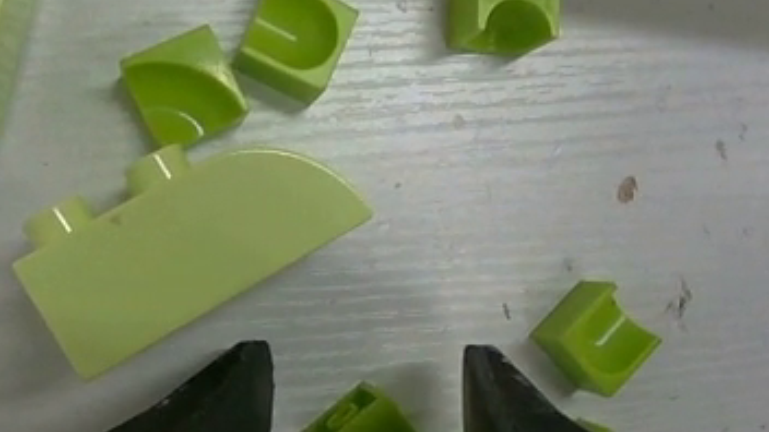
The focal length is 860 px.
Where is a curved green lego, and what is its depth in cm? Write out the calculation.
Position in the image: (180, 81)
Edge pixels: (162, 42), (204, 138)
Apparent span = √((204 - 162)² + (138 - 42)²) = 105 px
True span ≈ 1.7 cm
Distance = focal length · true span / apparent span = 860 · 1.7 / 105 = 13.9 cm
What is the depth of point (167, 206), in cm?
11.9
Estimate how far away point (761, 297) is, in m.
0.18
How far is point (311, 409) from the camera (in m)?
0.16
